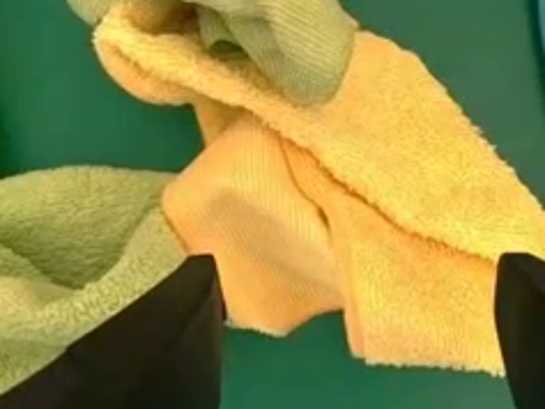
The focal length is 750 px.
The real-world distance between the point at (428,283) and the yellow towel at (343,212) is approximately 4 cm.
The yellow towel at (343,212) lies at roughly 27 cm from the camera.
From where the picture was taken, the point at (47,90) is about 33 cm away.
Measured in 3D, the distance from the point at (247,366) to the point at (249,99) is 12 cm.
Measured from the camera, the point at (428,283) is 28 cm away.
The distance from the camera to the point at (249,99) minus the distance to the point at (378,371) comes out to -4 cm.
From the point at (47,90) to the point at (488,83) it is 19 cm.
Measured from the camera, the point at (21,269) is 29 cm away.
